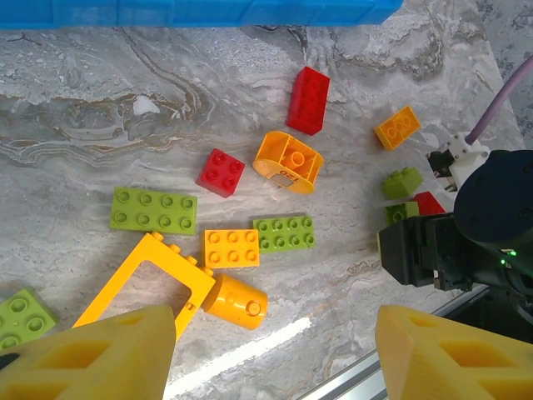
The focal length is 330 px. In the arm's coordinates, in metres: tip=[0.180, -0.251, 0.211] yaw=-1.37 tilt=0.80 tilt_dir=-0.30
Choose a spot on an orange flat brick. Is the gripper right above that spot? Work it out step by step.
Orange flat brick: at (231, 247)
Spot straight below the gripper: (167, 294)
Error right in the image ~ 0.047 m
Error up in the image ~ 0.038 m
Image right, in the arm's axes = (cos(yaw), sin(yaw)) = (cos(-1.37), sin(-1.37)) = (0.199, -0.980)
Image up, in the arm's axes = (-sin(yaw), cos(yaw)) = (0.980, 0.199)
Move = error right * image right + error up * image up = 0.047 * (0.199, -0.980) + 0.038 * (0.980, 0.199) = (0.047, -0.038) m
Target = tip + move = (0.180, -0.251) + (0.047, -0.038) = (0.227, -0.289) m
Length of the move = sqrt(0.047**2 + (-0.038)**2) = 0.060 m
Lined up (within 0.02 m)? 0.060 >= 0.02, so no
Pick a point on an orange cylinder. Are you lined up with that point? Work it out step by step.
Orange cylinder: at (236, 302)
Spot straight below the gripper: (167, 294)
Error right in the image ~ 0.049 m
Error up in the image ~ -0.005 m
Image right, in the arm's axes = (cos(yaw), sin(yaw)) = (cos(-1.37), sin(-1.37)) = (0.199, -0.980)
Image up, in the arm's axes = (-sin(yaw), cos(yaw)) = (0.980, 0.199)
Move = error right * image right + error up * image up = 0.049 * (0.199, -0.980) + (-0.005) * (0.980, 0.199) = (0.005, -0.049) m
Target = tip + move = (0.180, -0.251) + (0.005, -0.049) = (0.185, -0.300) m
Length of the move = sqrt(0.005**2 + (-0.049)**2) = 0.049 m
Lined up (within 0.02 m)? 0.049 >= 0.02, so no
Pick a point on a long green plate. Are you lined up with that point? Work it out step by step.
Long green plate: at (154, 210)
Spot straight below the gripper: (167, 294)
Error right in the image ~ -0.017 m
Error up in the image ~ 0.065 m
Image right, in the arm's axes = (cos(yaw), sin(yaw)) = (cos(-1.37), sin(-1.37)) = (0.199, -0.980)
Image up, in the arm's axes = (-sin(yaw), cos(yaw)) = (0.980, 0.199)
Move = error right * image right + error up * image up = -0.017 * (0.199, -0.980) + 0.065 * (0.980, 0.199) = (0.060, 0.030) m
Target = tip + move = (0.180, -0.251) + (0.060, 0.030) = (0.240, -0.221) m
Length of the move = sqrt(0.060**2 + 0.030**2) = 0.067 m
Lined up (within 0.02 m)? 0.067 >= 0.02, so no
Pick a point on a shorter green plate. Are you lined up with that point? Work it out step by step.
Shorter green plate: at (285, 233)
Spot straight below the gripper: (167, 294)
Error right in the image ~ 0.102 m
Error up in the image ~ 0.055 m
Image right, in the arm's axes = (cos(yaw), sin(yaw)) = (cos(-1.37), sin(-1.37)) = (0.199, -0.980)
Image up, in the arm's axes = (-sin(yaw), cos(yaw)) = (0.980, 0.199)
Move = error right * image right + error up * image up = 0.102 * (0.199, -0.980) + 0.055 * (0.980, 0.199) = (0.074, -0.089) m
Target = tip + move = (0.180, -0.251) + (0.074, -0.089) = (0.254, -0.340) m
Length of the move = sqrt(0.074**2 + (-0.089)**2) = 0.116 m
Lined up (within 0.02 m)? 0.116 >= 0.02, so no
